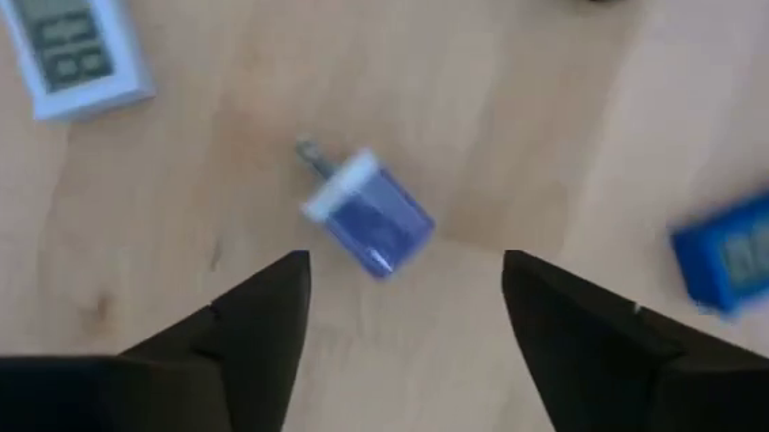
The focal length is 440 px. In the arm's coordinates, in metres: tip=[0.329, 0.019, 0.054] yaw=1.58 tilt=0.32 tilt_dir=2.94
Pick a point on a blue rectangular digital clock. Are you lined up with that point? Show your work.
Blue rectangular digital clock: pixel (734, 249)
Where the gripper would land: (391, 247)
Error right in the image ≈ 0.133 m
Error up in the image ≈ -0.005 m
Image right, in the arm's axes = (cos(yaw), sin(yaw)) = (cos(1.58), sin(1.58)) = (-0.009, 1.000)
Image up, in the arm's axes = (-sin(yaw), cos(yaw)) = (-1.000, -0.009)
Move = error right × image right + error up × image up = 0.133 × (-0.009, 1.000) + (-0.005) × (-1.000, -0.009) = (0.004, 0.133) m
Target = tip + move = (0.329, 0.019) + (0.004, 0.133) = (0.333, 0.152) m
Distance to move = √(0.004² + 0.133²) = 0.133 m
Lined up (within 0.02 m)? 0.133 ≥ 0.02, so no
